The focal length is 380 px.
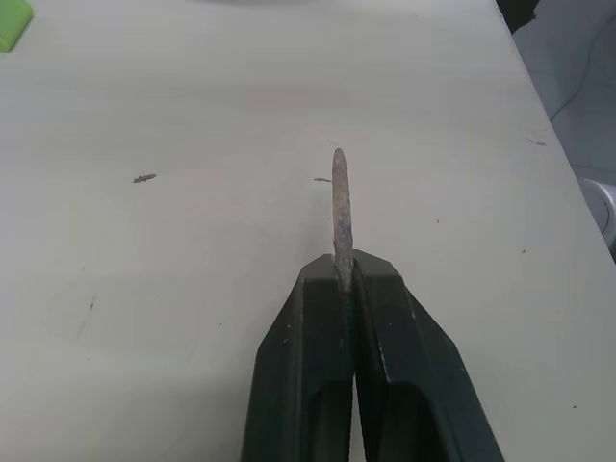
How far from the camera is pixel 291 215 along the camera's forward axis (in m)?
0.124

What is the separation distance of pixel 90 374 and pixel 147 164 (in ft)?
0.229

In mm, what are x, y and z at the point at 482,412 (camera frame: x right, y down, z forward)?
(27, 28, 57)

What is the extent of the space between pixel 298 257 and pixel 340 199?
0.022 metres

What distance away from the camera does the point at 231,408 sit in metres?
0.091

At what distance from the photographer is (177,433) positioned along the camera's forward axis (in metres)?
0.087

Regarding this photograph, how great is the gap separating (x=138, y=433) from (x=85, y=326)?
3.1 centimetres

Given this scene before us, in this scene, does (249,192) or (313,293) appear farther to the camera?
(249,192)

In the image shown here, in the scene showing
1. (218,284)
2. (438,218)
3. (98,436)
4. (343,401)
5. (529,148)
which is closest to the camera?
(343,401)

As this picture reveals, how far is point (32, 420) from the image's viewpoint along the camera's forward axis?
0.283 feet

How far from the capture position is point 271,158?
137mm

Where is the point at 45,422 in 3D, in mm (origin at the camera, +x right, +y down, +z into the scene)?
(-61, 44, 86)

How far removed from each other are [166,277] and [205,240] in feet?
0.052

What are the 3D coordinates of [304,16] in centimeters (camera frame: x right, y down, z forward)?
(-0.2, -10.9, 19.3)

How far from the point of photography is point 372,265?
0.280 ft

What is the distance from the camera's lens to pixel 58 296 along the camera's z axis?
102 millimetres

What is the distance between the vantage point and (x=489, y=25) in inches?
8.14

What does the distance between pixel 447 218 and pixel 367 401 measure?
81 mm

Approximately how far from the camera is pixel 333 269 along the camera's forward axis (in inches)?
3.42

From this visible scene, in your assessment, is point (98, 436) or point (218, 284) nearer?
point (98, 436)

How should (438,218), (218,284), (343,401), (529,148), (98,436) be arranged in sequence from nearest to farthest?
1. (343,401)
2. (98,436)
3. (218,284)
4. (438,218)
5. (529,148)

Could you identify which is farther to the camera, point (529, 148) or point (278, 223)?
point (529, 148)
